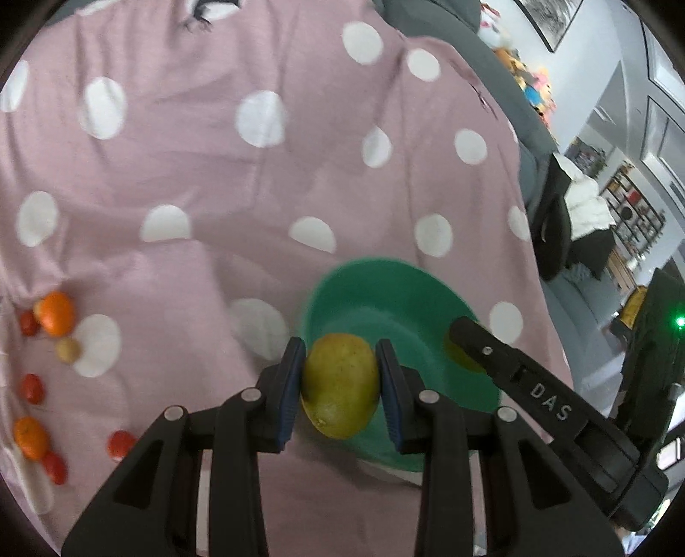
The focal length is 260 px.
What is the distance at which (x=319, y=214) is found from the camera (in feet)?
1.249

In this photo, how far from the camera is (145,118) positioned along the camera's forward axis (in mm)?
177

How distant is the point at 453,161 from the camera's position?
0.393 meters

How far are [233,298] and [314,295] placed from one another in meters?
0.090

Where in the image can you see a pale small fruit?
(67, 349)

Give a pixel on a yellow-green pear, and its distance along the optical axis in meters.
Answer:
(341,386), 0.097 meters

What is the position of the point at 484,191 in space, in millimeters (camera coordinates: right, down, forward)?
(252, -157, 400)

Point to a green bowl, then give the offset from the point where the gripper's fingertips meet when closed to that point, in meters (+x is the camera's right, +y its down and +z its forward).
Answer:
(398, 296), offset (0.060, -0.018, 0.145)

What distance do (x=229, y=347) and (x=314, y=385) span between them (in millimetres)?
130

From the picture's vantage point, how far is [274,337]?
25.0 centimetres

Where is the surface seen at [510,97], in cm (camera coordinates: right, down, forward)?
(57.9, -62.8, 60.0)

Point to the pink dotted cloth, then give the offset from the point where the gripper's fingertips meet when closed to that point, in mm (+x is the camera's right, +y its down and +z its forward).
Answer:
[214, 180], offset (-157, -157, 149)

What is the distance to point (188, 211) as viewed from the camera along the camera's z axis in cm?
28.4

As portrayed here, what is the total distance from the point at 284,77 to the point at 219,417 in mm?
321

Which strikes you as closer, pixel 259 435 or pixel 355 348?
pixel 259 435

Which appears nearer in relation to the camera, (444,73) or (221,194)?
(221,194)

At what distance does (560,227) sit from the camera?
677mm

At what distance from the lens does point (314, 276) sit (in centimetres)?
31.4

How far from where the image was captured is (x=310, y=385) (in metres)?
0.102

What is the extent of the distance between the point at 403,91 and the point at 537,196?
658 mm

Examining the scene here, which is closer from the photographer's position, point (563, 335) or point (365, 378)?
point (365, 378)
